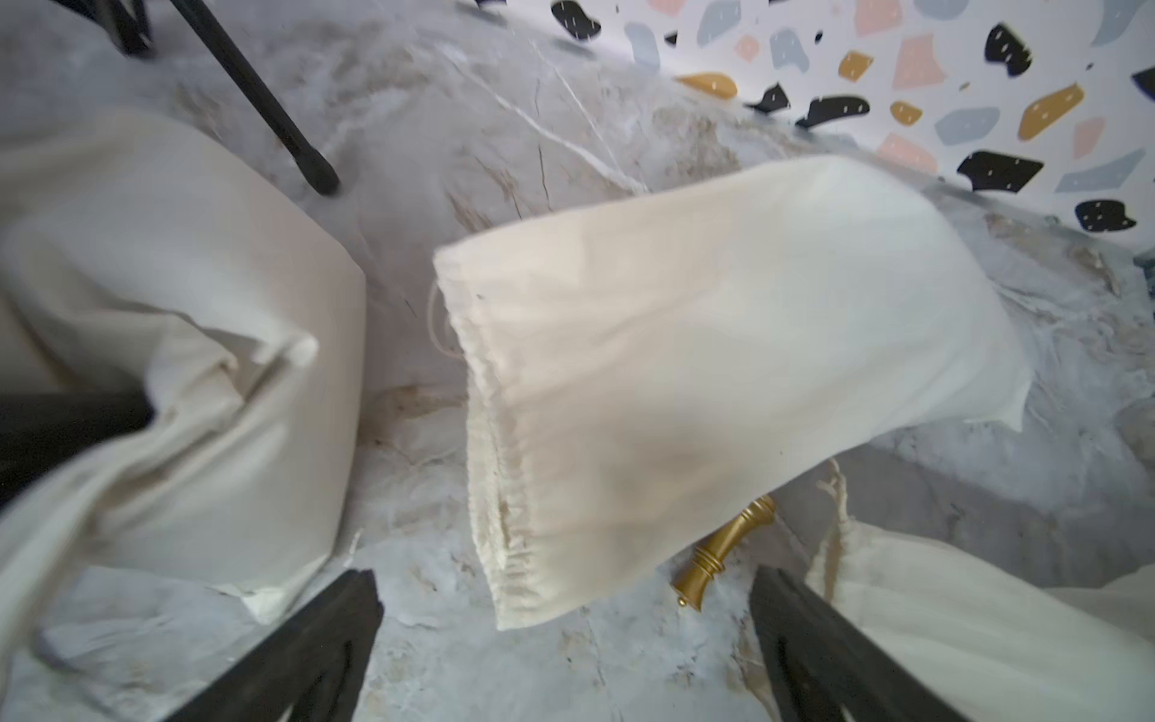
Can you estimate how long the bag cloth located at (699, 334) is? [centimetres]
25.2 cm
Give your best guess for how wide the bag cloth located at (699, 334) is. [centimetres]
12.6 cm
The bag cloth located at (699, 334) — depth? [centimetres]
18.5 cm
